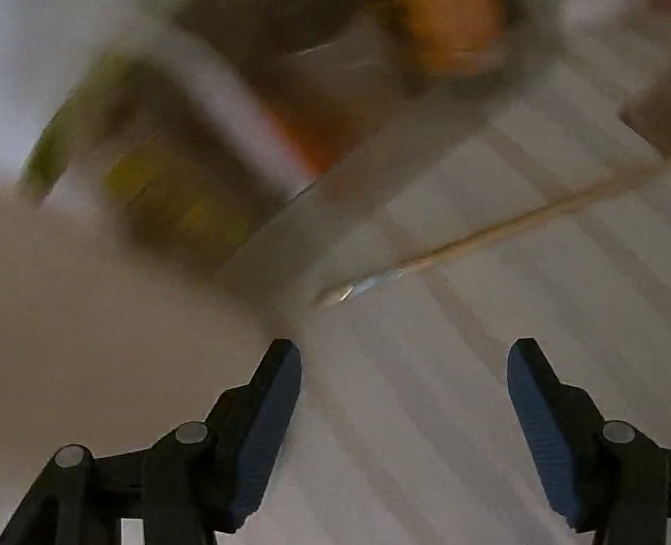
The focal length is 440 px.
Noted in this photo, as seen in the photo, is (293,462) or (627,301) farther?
(293,462)

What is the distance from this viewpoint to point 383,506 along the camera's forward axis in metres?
0.19

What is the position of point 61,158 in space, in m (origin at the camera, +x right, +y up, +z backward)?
(-0.143, 0.053, -0.190)

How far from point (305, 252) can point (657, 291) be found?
18.8 cm

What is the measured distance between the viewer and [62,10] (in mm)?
178

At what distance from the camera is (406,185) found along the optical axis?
235 millimetres

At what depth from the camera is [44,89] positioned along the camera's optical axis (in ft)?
0.68

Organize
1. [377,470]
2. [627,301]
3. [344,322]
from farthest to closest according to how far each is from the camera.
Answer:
[344,322], [377,470], [627,301]

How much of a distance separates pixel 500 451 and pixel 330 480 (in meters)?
0.09

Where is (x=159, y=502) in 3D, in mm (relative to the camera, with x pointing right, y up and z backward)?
(-30, -39, -63)

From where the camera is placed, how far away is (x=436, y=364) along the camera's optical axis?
204 millimetres

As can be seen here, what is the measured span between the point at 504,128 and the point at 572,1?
82mm

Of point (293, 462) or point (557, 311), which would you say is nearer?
point (557, 311)

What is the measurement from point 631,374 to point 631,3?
189 millimetres

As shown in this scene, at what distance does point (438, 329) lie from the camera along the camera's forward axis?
208mm

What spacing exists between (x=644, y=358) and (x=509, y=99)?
0.16 metres

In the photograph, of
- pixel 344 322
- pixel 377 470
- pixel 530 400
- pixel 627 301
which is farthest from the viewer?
pixel 344 322

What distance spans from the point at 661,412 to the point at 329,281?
182mm

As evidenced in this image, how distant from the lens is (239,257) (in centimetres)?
26.5

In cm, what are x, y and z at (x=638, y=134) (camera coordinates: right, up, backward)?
(16.1, 7.2, -18.8)

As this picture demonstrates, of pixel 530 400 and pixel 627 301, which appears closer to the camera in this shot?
pixel 530 400

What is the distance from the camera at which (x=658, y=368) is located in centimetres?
15.9

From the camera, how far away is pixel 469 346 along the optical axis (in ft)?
0.66
